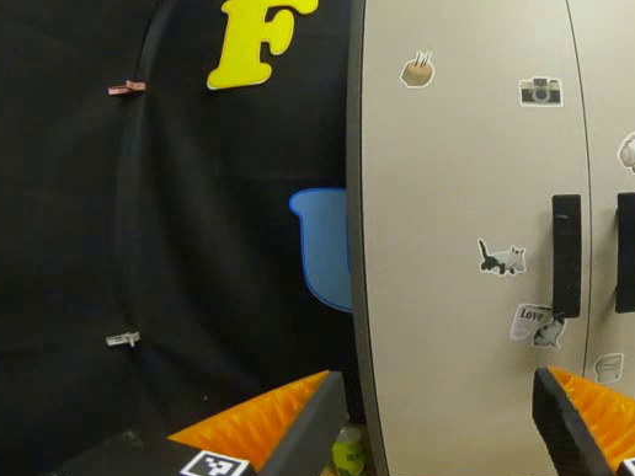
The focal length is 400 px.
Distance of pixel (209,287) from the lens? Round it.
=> Maybe 97 centimeters.
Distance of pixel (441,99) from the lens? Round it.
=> Maybe 39 centimeters.
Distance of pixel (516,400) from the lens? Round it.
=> Maybe 41 centimeters.
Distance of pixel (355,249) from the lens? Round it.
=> Maybe 44 centimeters.
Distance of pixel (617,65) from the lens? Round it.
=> Maybe 31 centimeters.
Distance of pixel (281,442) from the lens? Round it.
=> Maybe 11 centimeters.
